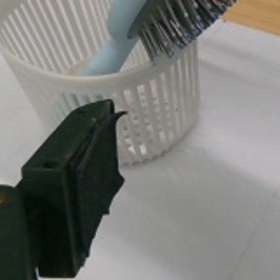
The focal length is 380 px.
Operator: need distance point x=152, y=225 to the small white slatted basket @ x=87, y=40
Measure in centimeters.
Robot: I'd say 16.1 centimeters.
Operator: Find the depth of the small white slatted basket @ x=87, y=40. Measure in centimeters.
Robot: Its depth is about 31.4 centimeters.
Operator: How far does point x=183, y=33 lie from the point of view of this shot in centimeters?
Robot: 17.2 centimeters.
